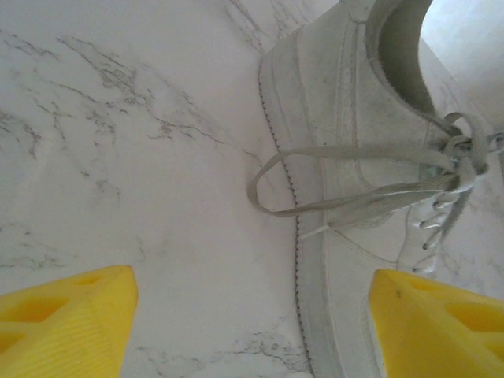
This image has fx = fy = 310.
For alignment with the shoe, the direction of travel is right.
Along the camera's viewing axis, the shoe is 0.169 meters out.
